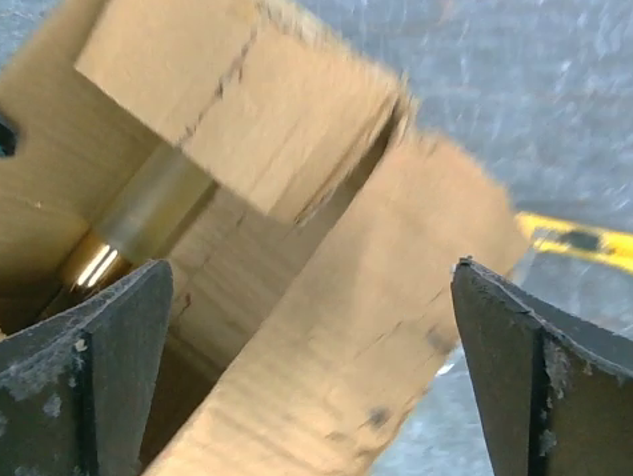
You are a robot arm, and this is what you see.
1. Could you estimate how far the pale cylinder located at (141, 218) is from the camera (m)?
0.348
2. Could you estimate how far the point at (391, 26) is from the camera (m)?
0.401
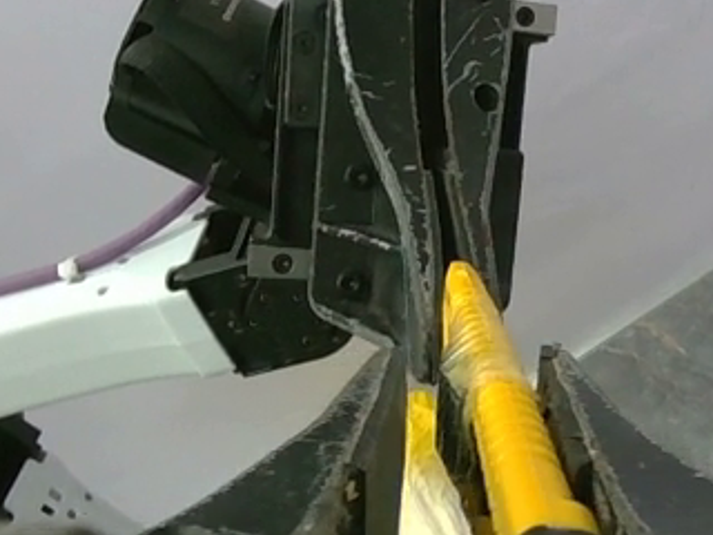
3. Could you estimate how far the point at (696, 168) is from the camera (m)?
0.812
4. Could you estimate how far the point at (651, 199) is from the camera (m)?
0.824
